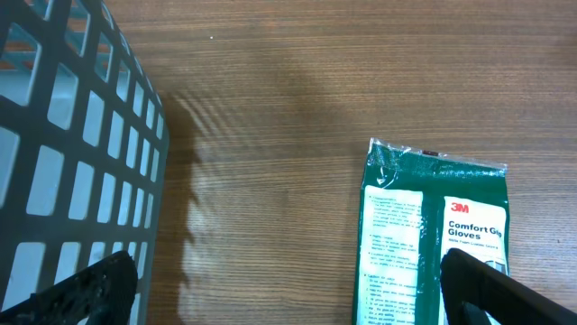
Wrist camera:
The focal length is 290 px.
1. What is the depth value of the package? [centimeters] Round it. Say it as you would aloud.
twenty-six centimetres
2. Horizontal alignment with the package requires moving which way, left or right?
right
